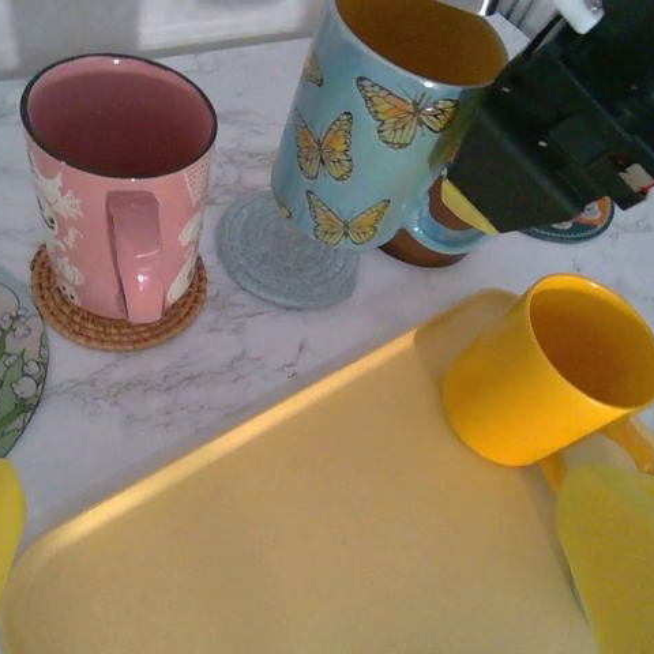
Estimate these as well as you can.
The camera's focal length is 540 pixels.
how wide would u say the pink mug seen at (120,130) is
(in centimetres) Just the number.
=> 7.8
Determine the length of the pink mug seen at (120,130). (in centimetres) Just the number.
=> 13.6
From the camera's point of view, which is nearer: the butterfly-printed blue cup seen at (397,74) or the pink mug seen at (120,130)?
=> butterfly-printed blue cup
